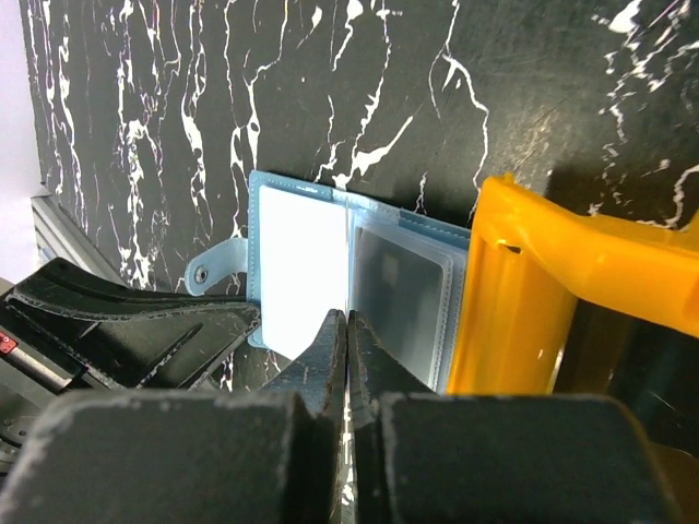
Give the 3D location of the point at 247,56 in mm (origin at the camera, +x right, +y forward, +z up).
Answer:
(-54, 216, 107)

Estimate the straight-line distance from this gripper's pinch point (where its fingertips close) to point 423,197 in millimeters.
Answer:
58

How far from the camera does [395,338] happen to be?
17.4 cm

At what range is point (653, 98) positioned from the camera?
4.48 inches

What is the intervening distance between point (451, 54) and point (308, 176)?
8.8 cm

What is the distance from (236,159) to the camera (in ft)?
0.797

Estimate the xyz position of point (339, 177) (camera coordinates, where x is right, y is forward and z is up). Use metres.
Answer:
(-0.007, 0.195, 0.041)

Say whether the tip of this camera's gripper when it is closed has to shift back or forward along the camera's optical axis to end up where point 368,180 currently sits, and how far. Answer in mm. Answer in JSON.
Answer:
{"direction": "forward", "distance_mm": 35}

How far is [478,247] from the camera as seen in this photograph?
118 mm

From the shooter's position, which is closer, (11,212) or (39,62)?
(39,62)

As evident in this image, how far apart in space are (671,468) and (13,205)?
682 mm

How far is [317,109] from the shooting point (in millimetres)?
193

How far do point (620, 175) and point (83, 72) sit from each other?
40.6 centimetres

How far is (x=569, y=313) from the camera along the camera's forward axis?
0.114 m

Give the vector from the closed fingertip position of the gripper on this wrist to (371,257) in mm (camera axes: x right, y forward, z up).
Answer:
(9, 25, 23)

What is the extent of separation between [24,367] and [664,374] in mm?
262

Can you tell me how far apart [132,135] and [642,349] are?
1.125 feet

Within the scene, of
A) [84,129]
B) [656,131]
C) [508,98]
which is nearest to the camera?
[656,131]

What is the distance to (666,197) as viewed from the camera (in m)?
0.117

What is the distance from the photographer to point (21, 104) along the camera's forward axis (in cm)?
46.9

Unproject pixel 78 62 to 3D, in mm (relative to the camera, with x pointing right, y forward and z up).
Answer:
(-233, 357, 172)

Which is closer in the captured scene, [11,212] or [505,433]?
[505,433]

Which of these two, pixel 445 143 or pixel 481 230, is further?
pixel 445 143

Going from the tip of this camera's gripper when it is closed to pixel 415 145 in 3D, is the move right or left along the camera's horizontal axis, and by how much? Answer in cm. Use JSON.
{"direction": "right", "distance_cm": 2.6}

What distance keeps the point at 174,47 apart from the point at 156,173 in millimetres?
90

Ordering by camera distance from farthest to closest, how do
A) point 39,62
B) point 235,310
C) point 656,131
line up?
1. point 39,62
2. point 235,310
3. point 656,131

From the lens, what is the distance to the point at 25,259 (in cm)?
59.8
